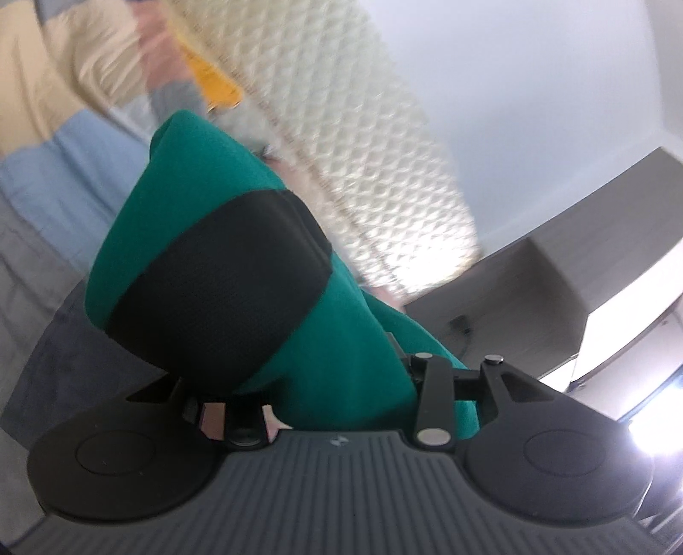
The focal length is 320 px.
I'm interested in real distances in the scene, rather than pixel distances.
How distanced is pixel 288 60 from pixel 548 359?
147.1cm

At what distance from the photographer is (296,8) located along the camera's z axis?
0.559 meters

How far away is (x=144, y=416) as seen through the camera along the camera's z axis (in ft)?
0.199

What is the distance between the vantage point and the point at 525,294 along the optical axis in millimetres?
1387

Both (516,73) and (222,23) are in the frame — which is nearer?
(222,23)

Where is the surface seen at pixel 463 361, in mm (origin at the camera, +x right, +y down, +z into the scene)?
(578, 437, 1407)

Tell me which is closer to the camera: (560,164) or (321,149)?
(321,149)

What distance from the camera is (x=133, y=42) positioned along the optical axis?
0.964 ft

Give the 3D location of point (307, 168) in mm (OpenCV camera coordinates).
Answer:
(-91, -267, 821)

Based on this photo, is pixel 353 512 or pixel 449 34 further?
pixel 449 34

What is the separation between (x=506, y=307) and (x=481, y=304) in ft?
0.563

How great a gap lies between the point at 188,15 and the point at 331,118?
46.1cm

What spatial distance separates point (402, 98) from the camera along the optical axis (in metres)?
0.752

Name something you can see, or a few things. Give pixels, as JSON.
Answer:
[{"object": "patchwork bed cover", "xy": [64, 171]}, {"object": "black mesh band", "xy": [222, 290]}]

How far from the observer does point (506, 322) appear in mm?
1392

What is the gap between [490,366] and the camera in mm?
97

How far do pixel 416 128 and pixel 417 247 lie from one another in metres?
0.410

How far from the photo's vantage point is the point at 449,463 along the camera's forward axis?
5.1 cm
